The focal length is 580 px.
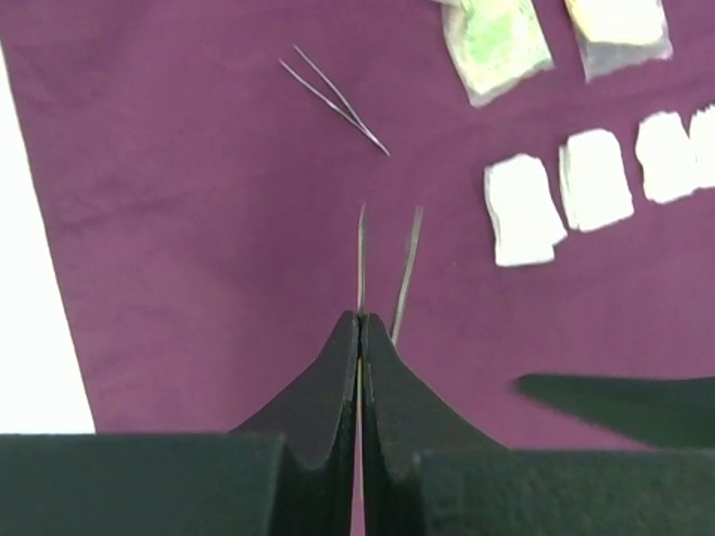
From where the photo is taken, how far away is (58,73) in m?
0.36

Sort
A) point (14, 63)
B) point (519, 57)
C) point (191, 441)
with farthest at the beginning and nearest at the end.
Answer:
point (519, 57) > point (14, 63) > point (191, 441)

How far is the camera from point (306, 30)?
0.41 m

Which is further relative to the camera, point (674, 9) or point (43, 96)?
point (674, 9)

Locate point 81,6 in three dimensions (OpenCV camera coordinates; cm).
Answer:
(-17.8, -16.8, 36.6)

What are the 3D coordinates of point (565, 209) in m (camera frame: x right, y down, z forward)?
(0.169, -0.048, 0.469)

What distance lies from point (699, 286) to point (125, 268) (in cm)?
47.2

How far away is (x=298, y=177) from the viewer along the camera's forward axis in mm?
409

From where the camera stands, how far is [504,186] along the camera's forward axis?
438 mm

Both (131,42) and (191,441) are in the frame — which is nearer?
(191,441)

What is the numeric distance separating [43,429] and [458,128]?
0.35 metres

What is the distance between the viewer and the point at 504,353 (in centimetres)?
45.6

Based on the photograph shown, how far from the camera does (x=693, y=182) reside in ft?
1.64

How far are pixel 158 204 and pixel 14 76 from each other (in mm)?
117

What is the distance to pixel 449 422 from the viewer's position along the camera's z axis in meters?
0.08

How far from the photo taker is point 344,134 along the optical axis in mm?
418

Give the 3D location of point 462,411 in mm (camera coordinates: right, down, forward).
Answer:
(80, 109, 446)

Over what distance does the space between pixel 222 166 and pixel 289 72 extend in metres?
0.08

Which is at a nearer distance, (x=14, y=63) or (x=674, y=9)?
(x=14, y=63)

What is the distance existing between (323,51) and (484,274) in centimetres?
20.6

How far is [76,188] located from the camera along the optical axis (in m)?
0.37

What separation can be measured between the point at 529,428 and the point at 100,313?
0.33m

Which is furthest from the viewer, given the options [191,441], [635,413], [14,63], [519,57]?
[519,57]
